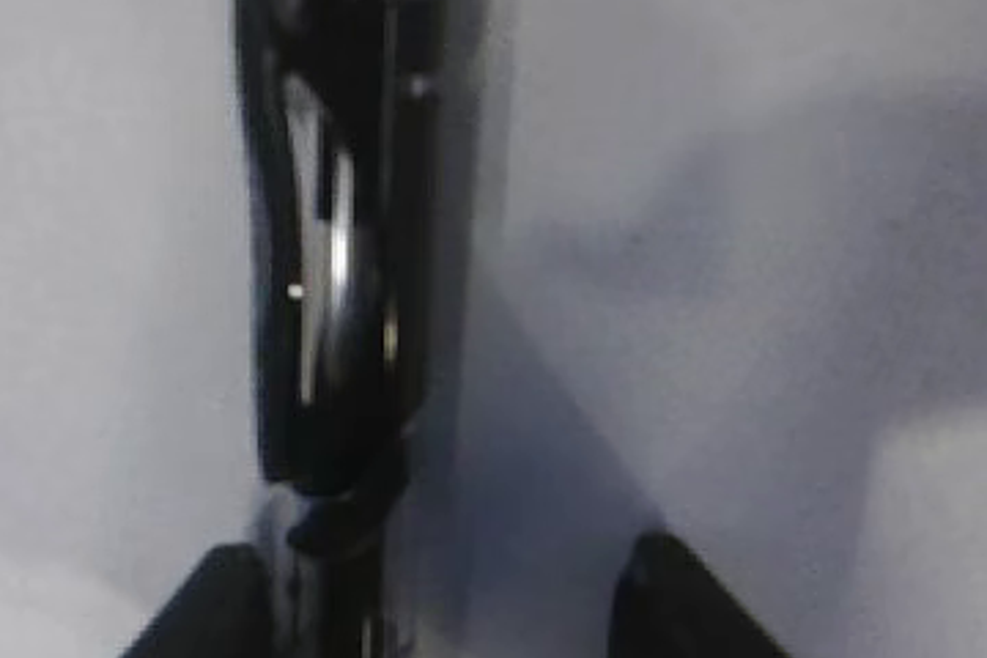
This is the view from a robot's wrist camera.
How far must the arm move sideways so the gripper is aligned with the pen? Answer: 0.3 in left.
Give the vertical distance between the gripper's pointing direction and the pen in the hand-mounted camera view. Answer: 1.0 in up.
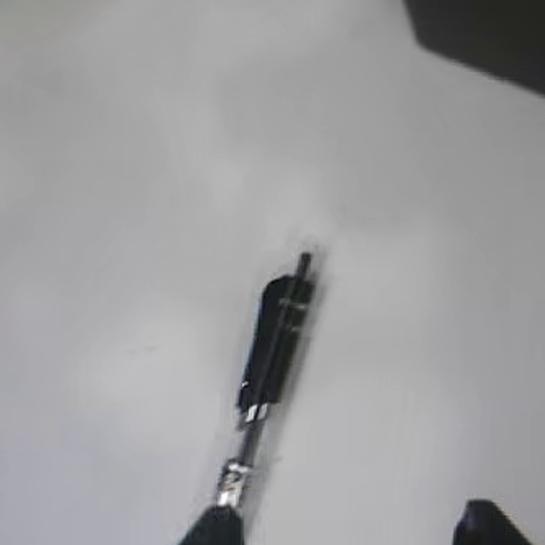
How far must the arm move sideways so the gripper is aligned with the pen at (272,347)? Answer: 0.8 in left.
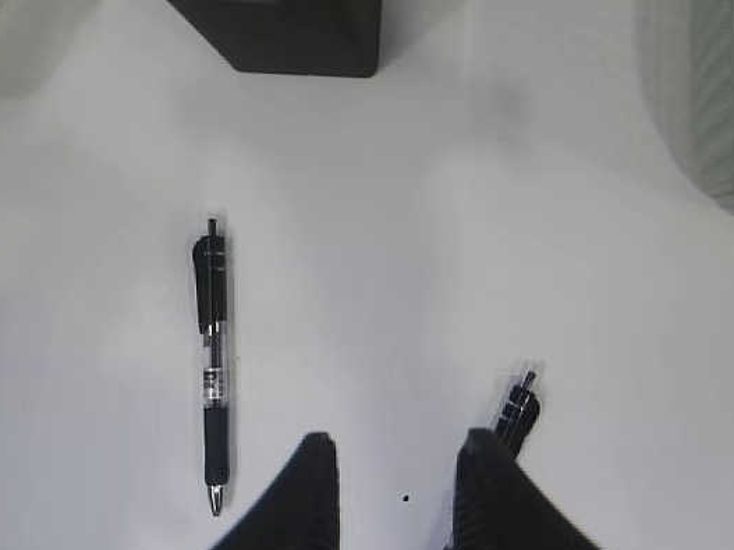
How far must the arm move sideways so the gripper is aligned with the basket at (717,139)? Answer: 4.9 in right.
